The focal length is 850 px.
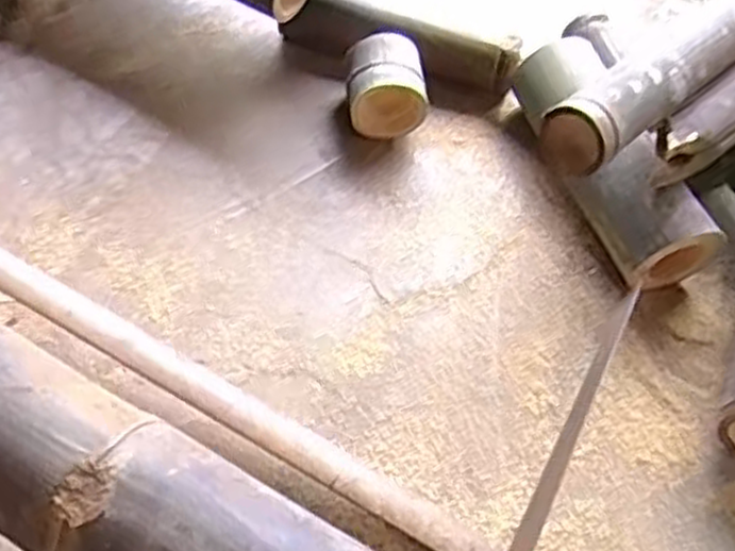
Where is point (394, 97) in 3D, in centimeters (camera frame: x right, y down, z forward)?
(2.4, -16.4, 78.5)

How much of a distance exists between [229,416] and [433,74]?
1.365 ft

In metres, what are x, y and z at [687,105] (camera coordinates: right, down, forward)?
(0.257, -0.136, 0.693)

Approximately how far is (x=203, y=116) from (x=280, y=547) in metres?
0.567

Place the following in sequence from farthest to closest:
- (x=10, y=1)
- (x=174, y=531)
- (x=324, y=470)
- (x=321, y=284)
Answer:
1. (x=10, y=1)
2. (x=321, y=284)
3. (x=324, y=470)
4. (x=174, y=531)

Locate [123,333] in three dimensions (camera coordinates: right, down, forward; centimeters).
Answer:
(-18.4, 4.4, 63.4)

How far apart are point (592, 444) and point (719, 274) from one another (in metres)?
0.216

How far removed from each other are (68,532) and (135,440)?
1.74 inches

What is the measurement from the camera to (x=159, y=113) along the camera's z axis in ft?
2.660

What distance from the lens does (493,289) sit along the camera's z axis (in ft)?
2.411

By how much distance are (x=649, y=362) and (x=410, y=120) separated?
306mm

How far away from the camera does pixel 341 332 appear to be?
0.692 meters

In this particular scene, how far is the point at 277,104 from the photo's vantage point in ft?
2.749

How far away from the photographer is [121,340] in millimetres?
631

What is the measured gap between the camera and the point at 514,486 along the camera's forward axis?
2.107 ft

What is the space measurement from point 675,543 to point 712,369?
0.517 feet

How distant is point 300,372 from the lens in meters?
0.673

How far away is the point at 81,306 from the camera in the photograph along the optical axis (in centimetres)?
64.1

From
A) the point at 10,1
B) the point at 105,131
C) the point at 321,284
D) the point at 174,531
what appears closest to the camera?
the point at 174,531

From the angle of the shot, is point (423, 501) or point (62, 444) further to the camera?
point (423, 501)

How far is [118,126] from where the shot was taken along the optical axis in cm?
79.7

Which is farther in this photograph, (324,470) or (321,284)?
(321,284)
